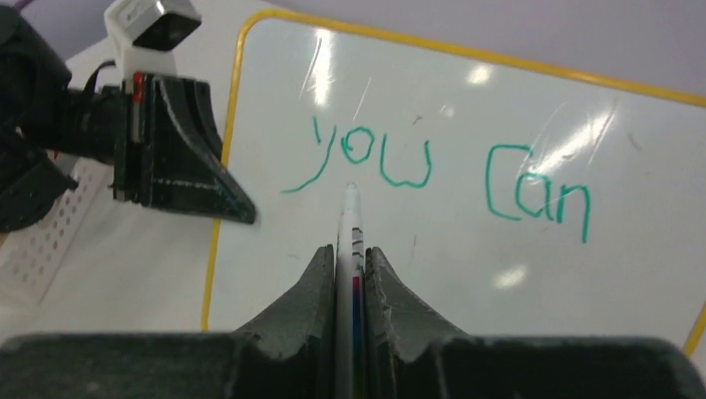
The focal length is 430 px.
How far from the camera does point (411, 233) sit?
0.306m

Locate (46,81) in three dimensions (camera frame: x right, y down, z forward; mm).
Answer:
(-216, -83, 306)

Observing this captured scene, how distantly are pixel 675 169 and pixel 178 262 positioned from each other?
0.436 metres

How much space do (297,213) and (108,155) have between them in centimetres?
14.9

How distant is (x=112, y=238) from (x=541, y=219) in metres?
0.434

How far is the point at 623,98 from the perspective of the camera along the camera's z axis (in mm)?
254

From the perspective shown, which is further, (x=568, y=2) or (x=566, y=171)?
(x=568, y=2)

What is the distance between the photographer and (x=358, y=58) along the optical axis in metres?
0.290

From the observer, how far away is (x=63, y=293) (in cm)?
43.4

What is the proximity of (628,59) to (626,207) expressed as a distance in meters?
0.386

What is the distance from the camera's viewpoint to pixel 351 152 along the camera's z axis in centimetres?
30.4

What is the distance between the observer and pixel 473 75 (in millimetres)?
273

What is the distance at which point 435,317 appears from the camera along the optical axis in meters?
0.086

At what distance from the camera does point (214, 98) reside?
61.9 centimetres

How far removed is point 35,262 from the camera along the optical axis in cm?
41.2

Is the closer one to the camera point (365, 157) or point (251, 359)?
point (251, 359)

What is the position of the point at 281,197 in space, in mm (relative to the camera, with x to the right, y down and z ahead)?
(-54, -1, 325)

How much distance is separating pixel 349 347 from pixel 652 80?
620mm

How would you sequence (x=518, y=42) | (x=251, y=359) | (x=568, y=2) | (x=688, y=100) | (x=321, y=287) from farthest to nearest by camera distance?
(x=518, y=42) → (x=568, y=2) → (x=688, y=100) → (x=321, y=287) → (x=251, y=359)

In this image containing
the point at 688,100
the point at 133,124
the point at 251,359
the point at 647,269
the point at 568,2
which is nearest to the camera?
the point at 251,359

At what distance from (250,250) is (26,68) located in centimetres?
19.6

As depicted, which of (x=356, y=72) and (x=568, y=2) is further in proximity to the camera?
(x=568, y=2)

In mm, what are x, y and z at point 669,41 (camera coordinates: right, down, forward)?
(378, -189, 513)
